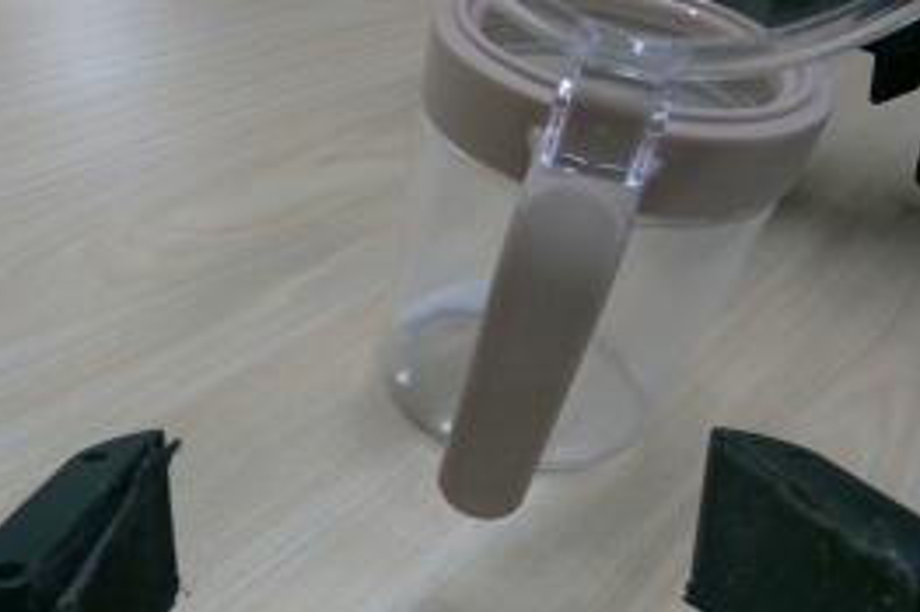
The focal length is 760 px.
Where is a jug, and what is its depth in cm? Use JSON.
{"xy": [592, 152], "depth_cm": 11.7}
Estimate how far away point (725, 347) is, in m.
0.239
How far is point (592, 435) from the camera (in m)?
0.186
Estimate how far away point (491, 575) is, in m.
0.172
